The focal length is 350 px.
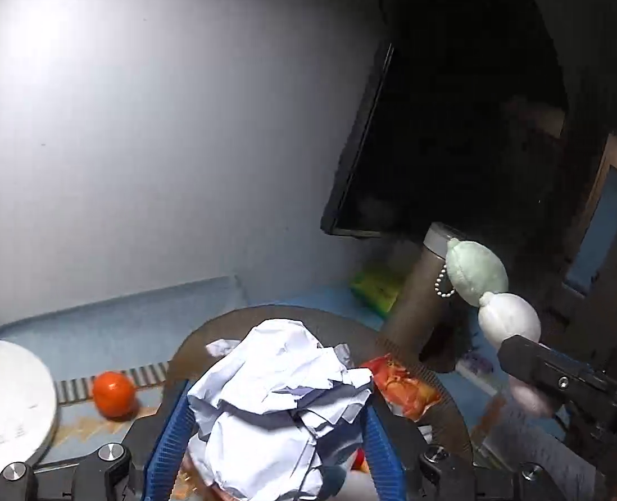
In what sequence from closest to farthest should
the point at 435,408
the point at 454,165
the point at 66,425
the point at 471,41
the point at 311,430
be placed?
the point at 311,430 → the point at 66,425 → the point at 435,408 → the point at 471,41 → the point at 454,165

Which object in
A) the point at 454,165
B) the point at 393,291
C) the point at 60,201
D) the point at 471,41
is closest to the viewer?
the point at 60,201

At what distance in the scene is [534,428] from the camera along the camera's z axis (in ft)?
1.23

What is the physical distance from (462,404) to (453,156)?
335 mm

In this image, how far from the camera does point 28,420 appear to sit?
180mm

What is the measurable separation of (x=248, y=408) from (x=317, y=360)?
0.03 meters

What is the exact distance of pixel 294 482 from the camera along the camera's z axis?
0.258 ft

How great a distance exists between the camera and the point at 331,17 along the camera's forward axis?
0.35m

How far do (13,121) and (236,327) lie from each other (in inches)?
11.00

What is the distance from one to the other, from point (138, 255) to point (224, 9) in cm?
27.4

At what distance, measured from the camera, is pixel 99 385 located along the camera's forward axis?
23.0 centimetres

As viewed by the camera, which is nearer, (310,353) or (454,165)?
(310,353)

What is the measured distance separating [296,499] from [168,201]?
319 mm

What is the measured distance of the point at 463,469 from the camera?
6.2cm

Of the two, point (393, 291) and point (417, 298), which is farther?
point (393, 291)

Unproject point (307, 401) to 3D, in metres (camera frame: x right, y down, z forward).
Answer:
(0.000, 0.042, 0.090)

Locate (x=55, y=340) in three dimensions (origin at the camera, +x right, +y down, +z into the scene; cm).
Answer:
(-26.0, 8.6, 27.7)

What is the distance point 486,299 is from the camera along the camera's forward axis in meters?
0.17

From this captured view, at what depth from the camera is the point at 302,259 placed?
0.52 metres

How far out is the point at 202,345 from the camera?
0.883 feet

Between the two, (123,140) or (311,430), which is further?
(123,140)

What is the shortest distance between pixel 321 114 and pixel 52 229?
332 mm

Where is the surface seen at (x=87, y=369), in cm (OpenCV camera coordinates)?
(-21.4, 11.2, 27.2)
